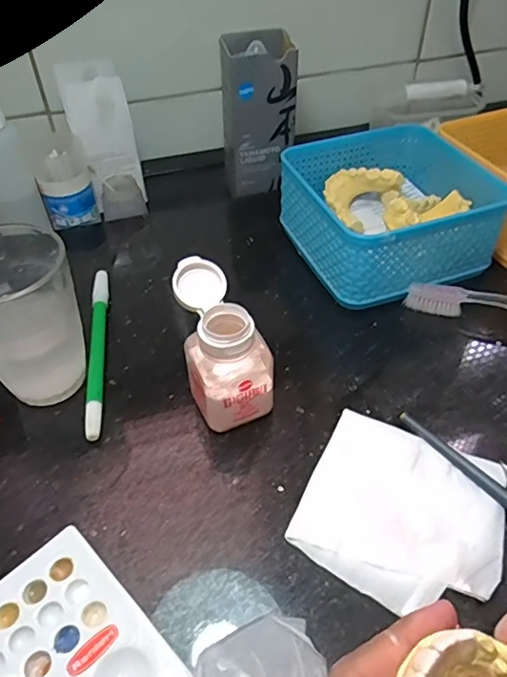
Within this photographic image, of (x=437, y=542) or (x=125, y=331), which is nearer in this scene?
(x=437, y=542)

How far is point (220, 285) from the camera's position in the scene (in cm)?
29.3

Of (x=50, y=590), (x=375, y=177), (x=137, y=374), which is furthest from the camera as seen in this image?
(x=375, y=177)

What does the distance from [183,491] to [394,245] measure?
200mm

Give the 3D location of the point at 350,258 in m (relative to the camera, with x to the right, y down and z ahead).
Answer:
(0.063, -0.052, 0.346)

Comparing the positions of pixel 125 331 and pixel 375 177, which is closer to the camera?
pixel 125 331

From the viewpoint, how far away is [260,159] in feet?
1.523

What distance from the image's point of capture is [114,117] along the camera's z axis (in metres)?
0.441

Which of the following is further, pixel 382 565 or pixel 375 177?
pixel 375 177

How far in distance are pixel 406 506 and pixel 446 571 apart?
0.036 meters

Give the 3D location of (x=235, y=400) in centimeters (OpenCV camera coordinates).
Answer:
(-1.0, 3.3, 28.8)

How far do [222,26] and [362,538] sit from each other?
682 millimetres

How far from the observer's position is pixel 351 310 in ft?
1.234

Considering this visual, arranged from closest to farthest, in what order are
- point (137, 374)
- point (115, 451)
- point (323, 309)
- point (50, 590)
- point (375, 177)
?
point (50, 590) < point (115, 451) < point (137, 374) < point (323, 309) < point (375, 177)

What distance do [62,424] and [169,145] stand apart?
0.541 m

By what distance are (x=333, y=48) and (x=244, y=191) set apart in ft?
1.022

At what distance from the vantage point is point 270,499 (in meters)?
0.277

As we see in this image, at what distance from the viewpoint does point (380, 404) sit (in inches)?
12.50

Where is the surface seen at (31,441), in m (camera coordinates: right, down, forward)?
(-0.127, 0.059, 0.304)

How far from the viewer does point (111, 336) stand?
0.362 meters

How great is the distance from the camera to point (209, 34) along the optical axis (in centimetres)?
71.0

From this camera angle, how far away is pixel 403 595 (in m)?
0.235

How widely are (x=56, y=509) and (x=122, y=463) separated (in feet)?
0.131
